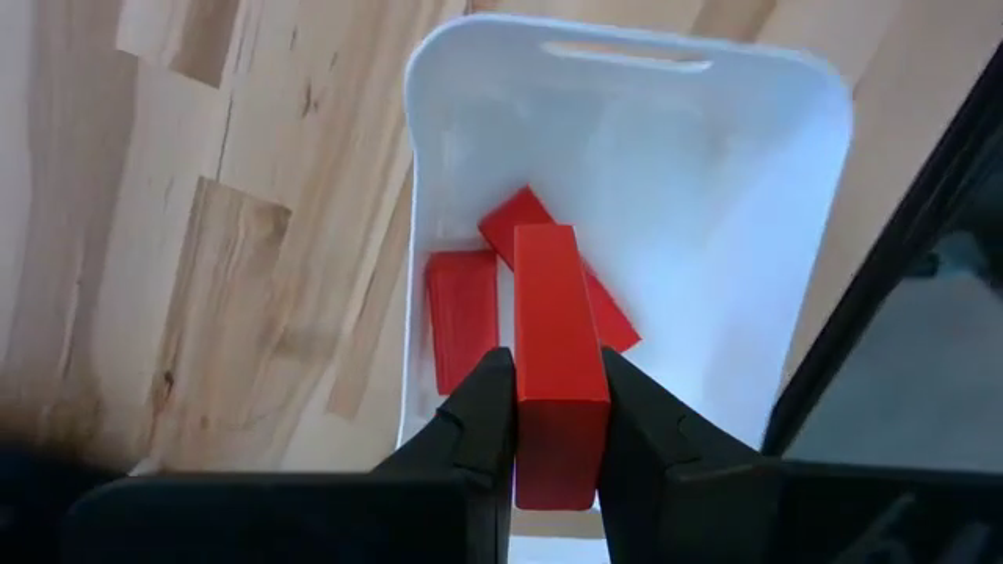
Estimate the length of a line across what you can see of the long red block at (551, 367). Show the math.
Actual size ≈ 1.5 cm
Endpoints: (516, 367), (603, 367)
Apparent size = 603 - 516 = 87 px
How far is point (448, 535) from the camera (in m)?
0.036
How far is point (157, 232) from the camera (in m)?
0.234
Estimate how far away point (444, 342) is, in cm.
22.1
